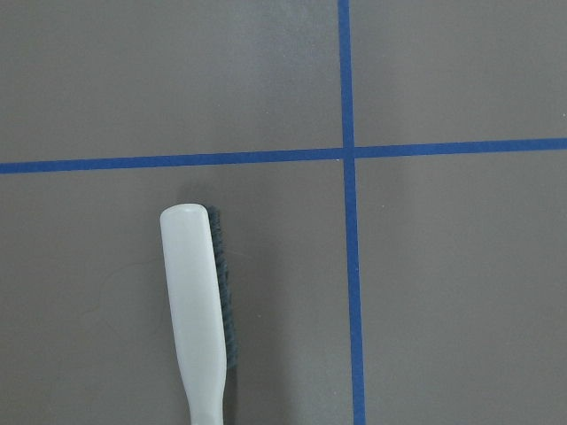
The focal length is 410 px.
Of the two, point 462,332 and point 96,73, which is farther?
point 96,73

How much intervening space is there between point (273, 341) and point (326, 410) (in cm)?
7.3

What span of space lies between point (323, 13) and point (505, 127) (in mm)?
187

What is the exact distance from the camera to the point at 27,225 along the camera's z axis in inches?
14.73

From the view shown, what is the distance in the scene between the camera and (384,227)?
0.354 metres

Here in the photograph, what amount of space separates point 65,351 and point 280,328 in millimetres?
195

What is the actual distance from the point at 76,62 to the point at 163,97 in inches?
3.53

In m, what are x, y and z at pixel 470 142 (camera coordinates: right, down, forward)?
(0.160, -0.059, 0.352)

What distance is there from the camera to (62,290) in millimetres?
370

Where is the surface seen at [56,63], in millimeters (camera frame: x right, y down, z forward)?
(-212, -137, 379)

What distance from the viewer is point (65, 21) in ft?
1.247

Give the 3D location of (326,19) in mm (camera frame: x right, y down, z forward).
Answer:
(37, -171, 365)

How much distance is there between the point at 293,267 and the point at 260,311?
48mm

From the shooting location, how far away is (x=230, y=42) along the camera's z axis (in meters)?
0.370

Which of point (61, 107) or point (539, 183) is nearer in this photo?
point (539, 183)

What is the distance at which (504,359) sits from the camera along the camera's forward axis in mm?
343

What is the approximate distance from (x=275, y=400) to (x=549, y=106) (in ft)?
1.133

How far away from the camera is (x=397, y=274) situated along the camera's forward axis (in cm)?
35.2

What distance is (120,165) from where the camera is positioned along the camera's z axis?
371mm

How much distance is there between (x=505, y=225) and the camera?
0.348 meters
